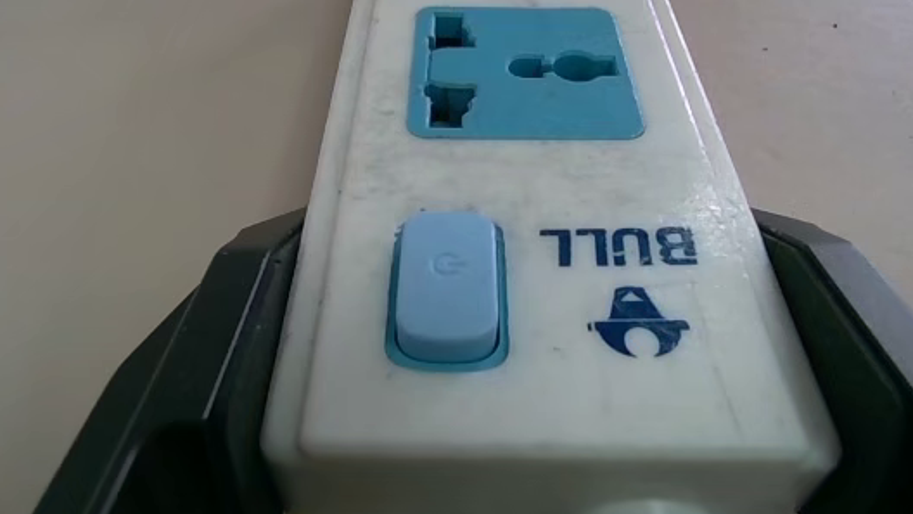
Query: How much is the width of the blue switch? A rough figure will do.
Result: 12 mm
